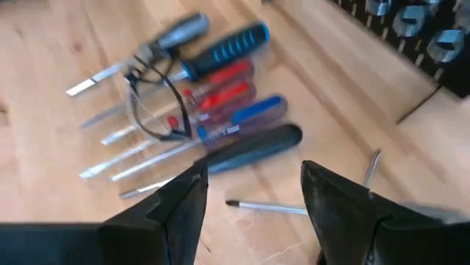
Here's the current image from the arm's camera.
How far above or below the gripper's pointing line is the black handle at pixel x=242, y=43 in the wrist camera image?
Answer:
5.6 cm up
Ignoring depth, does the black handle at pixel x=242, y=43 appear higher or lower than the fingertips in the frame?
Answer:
higher
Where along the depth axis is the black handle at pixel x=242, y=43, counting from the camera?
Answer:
29.8 cm
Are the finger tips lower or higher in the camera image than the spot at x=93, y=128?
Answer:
lower
